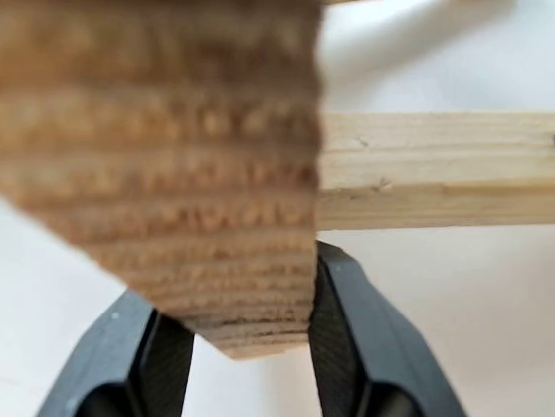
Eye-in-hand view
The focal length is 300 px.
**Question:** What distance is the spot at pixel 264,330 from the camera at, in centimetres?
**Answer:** The camera is 7.6 cm from the spot at pixel 264,330.

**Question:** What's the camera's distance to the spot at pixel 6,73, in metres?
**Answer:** The spot at pixel 6,73 sits about 0.036 m away.

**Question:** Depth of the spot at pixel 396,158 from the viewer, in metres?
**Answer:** 0.088 m from the camera.

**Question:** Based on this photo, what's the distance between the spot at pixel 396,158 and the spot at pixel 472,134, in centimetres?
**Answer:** Straight line: 2.6 cm.

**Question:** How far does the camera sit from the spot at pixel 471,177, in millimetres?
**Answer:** About 86 mm from the camera.

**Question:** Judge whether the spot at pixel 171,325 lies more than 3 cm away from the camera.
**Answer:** yes

